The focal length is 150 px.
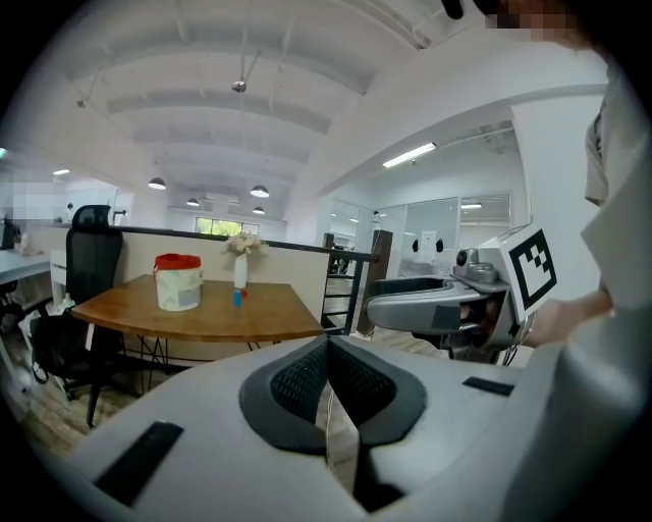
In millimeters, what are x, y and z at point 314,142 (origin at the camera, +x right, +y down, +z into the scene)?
(-300, -2866, 3172)

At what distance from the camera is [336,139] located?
236.7cm

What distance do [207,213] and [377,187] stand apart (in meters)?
6.150

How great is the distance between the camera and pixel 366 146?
1.635 metres

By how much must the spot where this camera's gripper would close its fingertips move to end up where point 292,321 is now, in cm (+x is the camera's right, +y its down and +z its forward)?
(-13.7, 18.0, 44.8)

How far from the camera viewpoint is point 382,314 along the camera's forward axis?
0.122 meters

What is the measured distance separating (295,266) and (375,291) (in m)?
0.912

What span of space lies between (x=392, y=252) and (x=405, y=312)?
12.424 feet

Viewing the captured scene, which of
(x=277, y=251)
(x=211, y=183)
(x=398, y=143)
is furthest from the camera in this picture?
(x=211, y=183)

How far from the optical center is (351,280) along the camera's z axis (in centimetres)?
142.7

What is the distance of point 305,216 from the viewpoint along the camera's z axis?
4.083 metres

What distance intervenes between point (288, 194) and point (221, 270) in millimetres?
5123

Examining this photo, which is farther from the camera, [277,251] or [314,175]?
[314,175]

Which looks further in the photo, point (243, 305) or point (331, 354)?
point (243, 305)

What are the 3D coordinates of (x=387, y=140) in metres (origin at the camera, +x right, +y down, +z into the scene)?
(0.635, -1.260, 1.302)

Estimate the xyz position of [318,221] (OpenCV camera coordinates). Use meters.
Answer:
(-0.201, -0.935, 3.612)

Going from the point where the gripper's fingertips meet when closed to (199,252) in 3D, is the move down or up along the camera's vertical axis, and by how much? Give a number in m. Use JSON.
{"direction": "up", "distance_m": 0.105}

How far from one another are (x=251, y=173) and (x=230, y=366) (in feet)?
18.760

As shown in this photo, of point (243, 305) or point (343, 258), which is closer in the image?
point (243, 305)

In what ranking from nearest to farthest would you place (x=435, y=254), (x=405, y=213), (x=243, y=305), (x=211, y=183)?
(x=243, y=305) < (x=435, y=254) < (x=405, y=213) < (x=211, y=183)

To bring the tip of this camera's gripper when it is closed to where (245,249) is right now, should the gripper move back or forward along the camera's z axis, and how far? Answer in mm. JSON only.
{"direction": "forward", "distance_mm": 644}

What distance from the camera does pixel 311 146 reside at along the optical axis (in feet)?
10.915

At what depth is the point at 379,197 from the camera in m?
3.835

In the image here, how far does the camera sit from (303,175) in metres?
4.065

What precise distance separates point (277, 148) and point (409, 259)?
4.214 m

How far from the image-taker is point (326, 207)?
3.651 m

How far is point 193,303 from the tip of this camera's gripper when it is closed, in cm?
64.7
